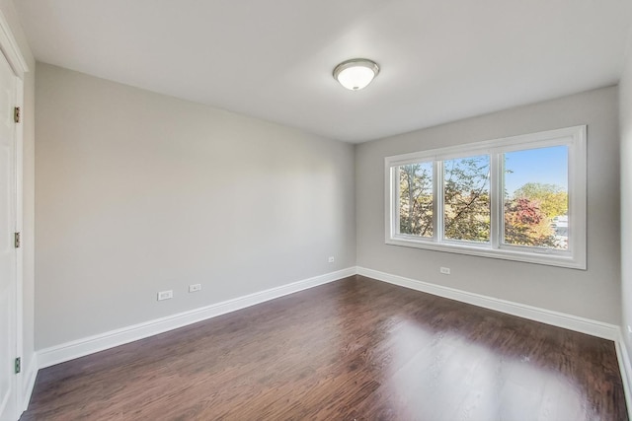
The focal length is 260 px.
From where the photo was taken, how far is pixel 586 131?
278cm

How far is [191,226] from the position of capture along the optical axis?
120 inches

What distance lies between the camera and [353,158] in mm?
5168

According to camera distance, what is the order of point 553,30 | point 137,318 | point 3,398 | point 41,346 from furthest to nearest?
point 137,318
point 41,346
point 553,30
point 3,398

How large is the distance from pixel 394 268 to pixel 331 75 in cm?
335

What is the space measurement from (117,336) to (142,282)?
0.54 meters

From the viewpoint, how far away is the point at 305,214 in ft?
14.1

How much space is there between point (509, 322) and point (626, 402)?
1.24m

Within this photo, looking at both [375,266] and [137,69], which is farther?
[375,266]

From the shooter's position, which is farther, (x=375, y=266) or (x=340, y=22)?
(x=375, y=266)

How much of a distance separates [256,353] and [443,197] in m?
3.39

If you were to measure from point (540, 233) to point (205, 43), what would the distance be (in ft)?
13.3

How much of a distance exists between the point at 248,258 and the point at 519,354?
3125 millimetres

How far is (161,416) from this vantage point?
172cm

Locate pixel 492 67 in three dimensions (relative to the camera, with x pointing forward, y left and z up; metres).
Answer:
(2.29, -1.55, 1.26)

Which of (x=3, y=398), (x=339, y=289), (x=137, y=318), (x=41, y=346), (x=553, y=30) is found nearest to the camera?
(x=3, y=398)

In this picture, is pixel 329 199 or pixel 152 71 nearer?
pixel 152 71

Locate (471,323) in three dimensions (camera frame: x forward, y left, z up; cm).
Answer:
(302, -181, -132)

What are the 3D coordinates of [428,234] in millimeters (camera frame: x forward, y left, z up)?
(4273, -1843, -390)

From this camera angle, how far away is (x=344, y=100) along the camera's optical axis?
3.03m

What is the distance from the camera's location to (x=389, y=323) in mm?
3031

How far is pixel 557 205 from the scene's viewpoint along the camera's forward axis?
3031mm

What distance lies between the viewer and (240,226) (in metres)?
3.49
